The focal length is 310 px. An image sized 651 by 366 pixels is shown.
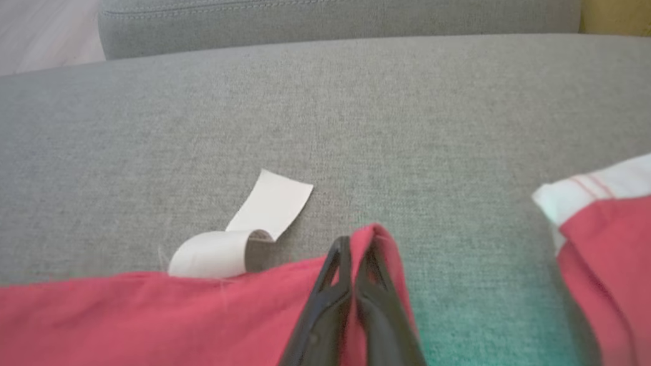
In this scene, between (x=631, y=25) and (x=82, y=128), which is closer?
(x=82, y=128)

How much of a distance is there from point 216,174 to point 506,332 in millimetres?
132

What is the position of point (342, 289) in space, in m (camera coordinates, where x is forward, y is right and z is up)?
(0.077, 0.004, -0.028)

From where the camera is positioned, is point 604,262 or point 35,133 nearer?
point 604,262

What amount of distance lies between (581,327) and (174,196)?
0.541 feet

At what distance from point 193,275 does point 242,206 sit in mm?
34

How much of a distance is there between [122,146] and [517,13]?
1.145 feet

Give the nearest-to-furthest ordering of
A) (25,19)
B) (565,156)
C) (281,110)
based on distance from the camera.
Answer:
1. (565,156)
2. (281,110)
3. (25,19)

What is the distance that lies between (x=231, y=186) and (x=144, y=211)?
0.038 m

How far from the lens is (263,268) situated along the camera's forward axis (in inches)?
4.50

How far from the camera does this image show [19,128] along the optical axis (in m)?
0.190

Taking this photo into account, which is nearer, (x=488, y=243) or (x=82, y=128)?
(x=488, y=243)

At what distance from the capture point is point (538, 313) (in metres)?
0.094

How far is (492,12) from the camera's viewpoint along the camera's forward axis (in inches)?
11.74

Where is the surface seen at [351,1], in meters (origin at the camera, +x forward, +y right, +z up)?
(0.310, 0.026, 0.171)

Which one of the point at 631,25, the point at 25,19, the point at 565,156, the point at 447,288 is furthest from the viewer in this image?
the point at 25,19

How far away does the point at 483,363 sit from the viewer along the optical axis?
8.8cm

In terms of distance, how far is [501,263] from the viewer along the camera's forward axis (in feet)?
0.343

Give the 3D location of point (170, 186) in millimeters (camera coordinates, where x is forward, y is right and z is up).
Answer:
(143, -69, -2)

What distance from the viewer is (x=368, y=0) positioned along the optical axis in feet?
1.010

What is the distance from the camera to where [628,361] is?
0.196 feet

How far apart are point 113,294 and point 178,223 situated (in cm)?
3.4

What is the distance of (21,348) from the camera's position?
0.336 ft
